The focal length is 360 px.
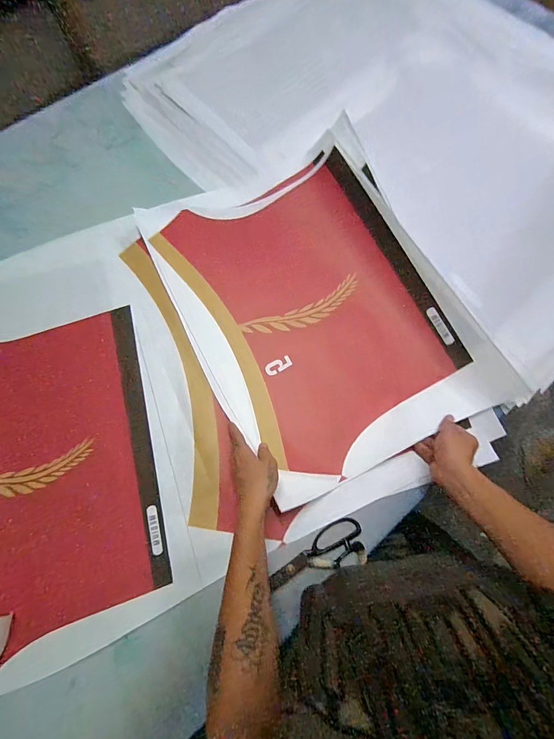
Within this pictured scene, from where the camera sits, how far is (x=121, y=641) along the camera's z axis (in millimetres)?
539

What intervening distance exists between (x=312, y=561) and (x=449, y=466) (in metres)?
0.250

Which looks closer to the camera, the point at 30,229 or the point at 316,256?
the point at 316,256

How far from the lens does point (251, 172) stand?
80.6 cm

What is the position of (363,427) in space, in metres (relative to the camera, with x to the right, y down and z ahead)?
(0.154, 0.103, 0.636)

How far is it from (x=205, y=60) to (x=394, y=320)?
0.818 m

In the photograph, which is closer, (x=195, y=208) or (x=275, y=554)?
(x=275, y=554)

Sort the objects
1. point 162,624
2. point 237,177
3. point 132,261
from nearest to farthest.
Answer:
point 162,624, point 132,261, point 237,177

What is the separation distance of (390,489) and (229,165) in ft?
2.491

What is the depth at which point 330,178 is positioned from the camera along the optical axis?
0.735 metres

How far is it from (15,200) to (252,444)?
78.3cm

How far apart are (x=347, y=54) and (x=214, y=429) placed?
0.953 metres

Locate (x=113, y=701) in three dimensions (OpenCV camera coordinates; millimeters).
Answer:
(-242, 493, 532)

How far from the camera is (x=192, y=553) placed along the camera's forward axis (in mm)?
560

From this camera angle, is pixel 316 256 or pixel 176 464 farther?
pixel 316 256

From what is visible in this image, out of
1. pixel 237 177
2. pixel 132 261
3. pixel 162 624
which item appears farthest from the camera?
pixel 237 177

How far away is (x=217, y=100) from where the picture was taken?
2.816ft

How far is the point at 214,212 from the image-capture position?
2.571 ft

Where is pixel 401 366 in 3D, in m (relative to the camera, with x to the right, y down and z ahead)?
(0.229, -0.006, 0.660)

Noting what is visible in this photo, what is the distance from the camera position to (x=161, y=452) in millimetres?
616

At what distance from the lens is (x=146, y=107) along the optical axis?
0.865 meters

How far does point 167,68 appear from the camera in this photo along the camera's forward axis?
0.906 metres

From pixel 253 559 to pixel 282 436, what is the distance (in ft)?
0.717
